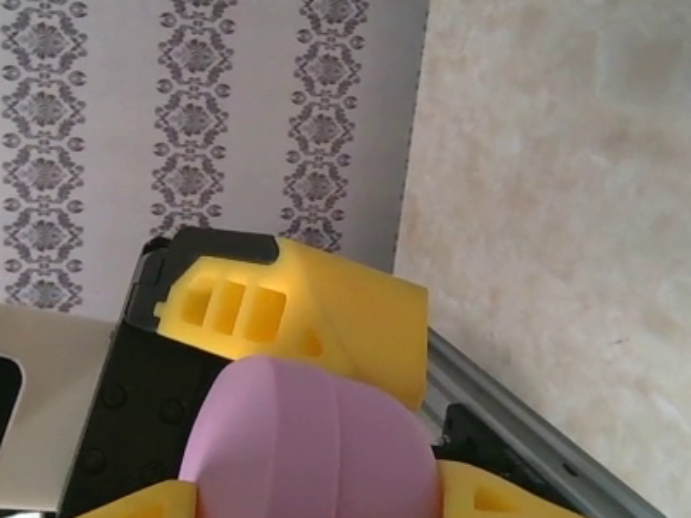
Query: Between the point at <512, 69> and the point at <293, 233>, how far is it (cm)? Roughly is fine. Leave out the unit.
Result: 30
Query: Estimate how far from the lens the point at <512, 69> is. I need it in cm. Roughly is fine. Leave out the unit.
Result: 51
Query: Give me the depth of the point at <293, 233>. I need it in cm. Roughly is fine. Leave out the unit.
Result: 72
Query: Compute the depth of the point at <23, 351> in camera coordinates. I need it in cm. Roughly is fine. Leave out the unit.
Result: 16
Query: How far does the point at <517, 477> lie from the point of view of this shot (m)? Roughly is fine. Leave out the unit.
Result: 0.48
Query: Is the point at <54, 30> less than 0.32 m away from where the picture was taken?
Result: no
